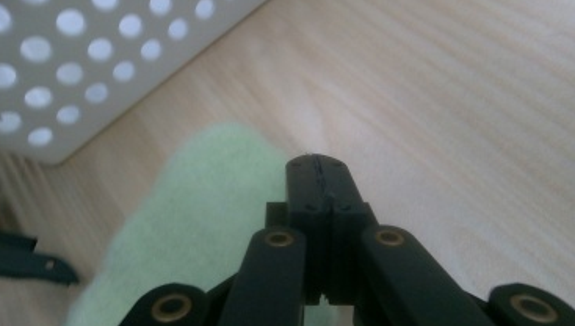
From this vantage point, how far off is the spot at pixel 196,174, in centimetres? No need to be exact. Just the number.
15

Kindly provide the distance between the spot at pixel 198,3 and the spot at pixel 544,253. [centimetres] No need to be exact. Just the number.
16

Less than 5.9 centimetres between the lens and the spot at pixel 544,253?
Nope

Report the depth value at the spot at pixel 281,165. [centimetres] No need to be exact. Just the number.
14

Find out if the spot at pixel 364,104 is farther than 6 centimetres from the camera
Yep

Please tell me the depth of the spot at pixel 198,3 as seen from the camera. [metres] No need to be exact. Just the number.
0.15

